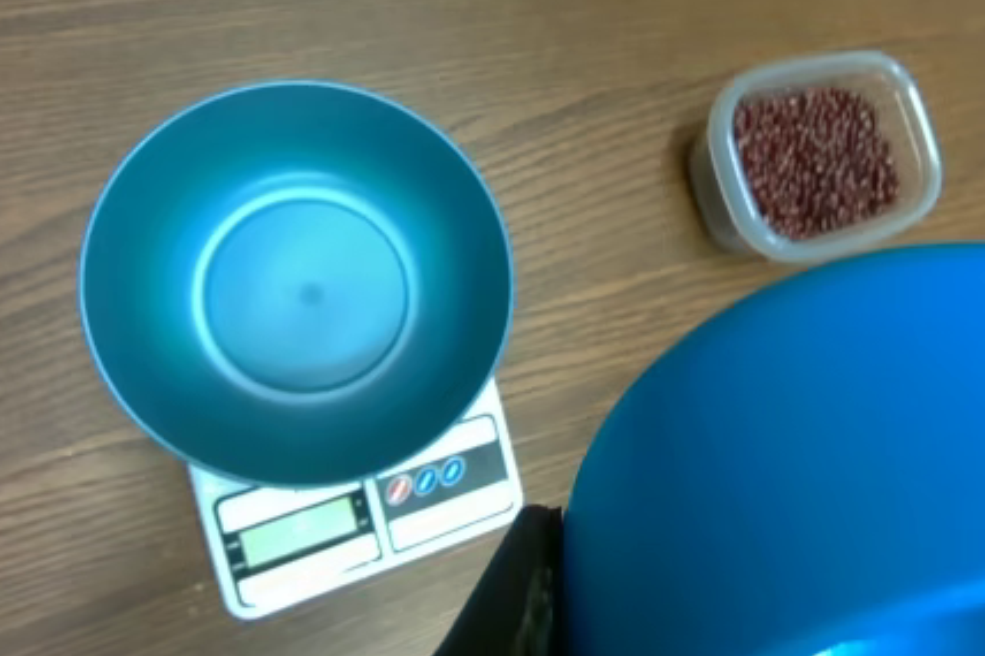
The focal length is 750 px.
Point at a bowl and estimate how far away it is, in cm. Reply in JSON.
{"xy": [298, 281], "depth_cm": 36.2}
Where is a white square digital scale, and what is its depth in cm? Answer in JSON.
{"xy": [298, 542], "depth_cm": 36.6}
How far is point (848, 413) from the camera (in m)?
0.067
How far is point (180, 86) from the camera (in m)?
0.389
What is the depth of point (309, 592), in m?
0.367
